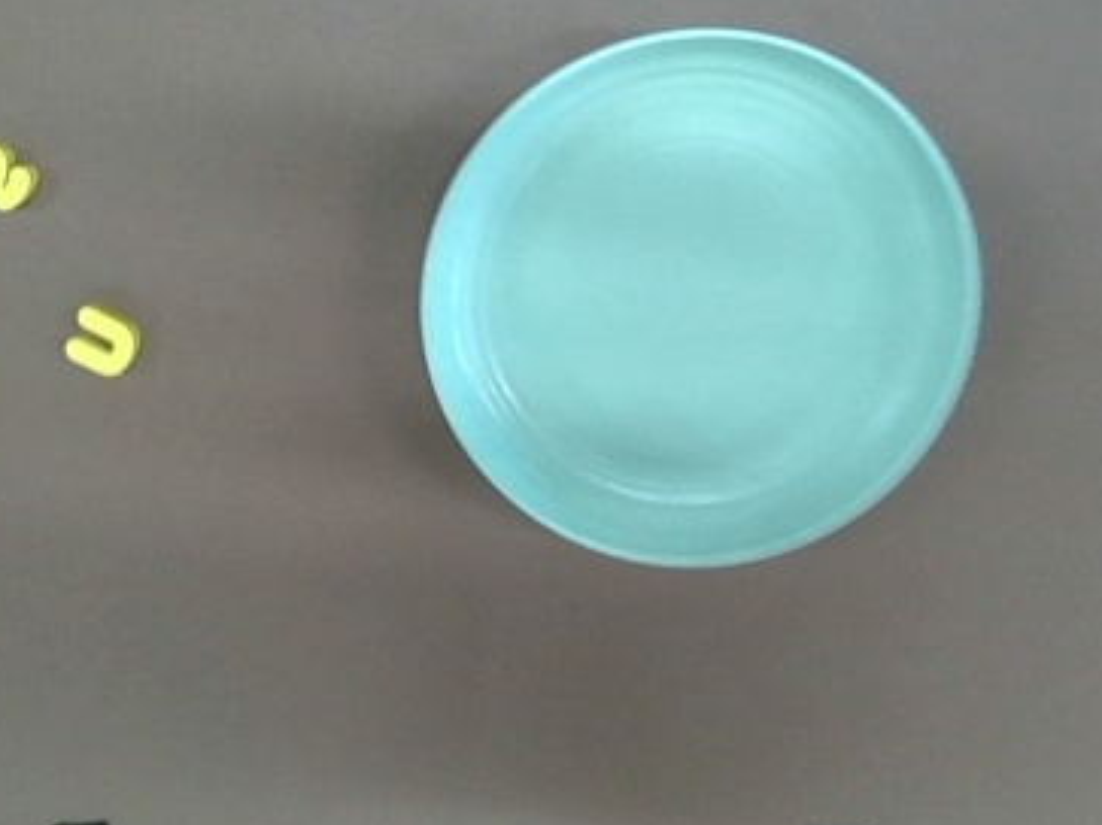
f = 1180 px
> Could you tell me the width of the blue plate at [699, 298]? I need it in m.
Roughly 0.198 m
